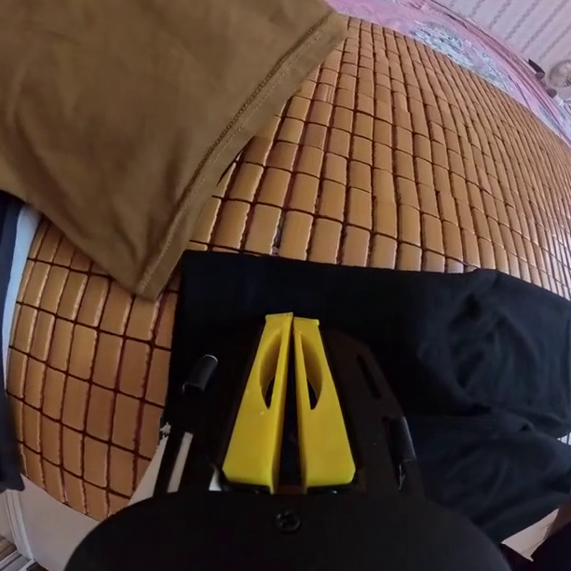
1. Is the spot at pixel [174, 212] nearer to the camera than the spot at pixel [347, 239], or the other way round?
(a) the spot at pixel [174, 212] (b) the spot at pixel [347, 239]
a
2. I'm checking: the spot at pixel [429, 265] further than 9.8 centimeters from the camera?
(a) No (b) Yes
b
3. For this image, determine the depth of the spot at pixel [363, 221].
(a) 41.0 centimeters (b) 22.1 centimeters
b
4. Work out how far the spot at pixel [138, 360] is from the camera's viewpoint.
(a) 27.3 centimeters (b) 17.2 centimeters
b
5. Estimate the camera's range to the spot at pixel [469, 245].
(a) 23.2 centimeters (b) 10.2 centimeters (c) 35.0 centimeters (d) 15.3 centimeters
a
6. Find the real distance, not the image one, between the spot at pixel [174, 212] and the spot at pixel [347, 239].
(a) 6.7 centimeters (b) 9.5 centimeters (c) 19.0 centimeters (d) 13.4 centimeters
d
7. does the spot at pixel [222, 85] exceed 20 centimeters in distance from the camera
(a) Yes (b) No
b
